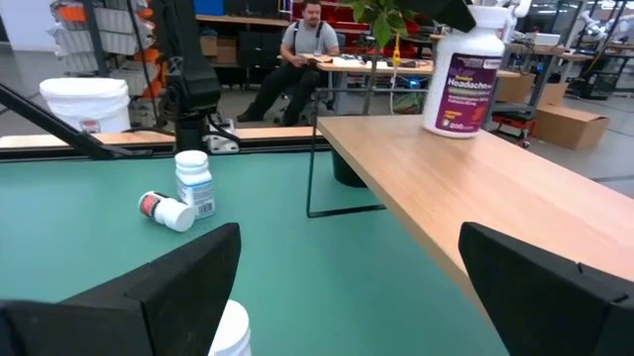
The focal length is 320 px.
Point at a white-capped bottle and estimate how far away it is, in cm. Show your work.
Pixel: (194, 182)
Endpoints: (189, 150), (200, 217)
Span in the image = √((200 − 189)² + (217 − 150)²) = 68 px
Real span ≈ 8.9 cm
Depth = focal length × real span / span in the image = 320 × 8.9 / 68 = 41.9 cm
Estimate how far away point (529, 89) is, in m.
3.20
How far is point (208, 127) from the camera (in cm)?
59.3
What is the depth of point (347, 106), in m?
2.96
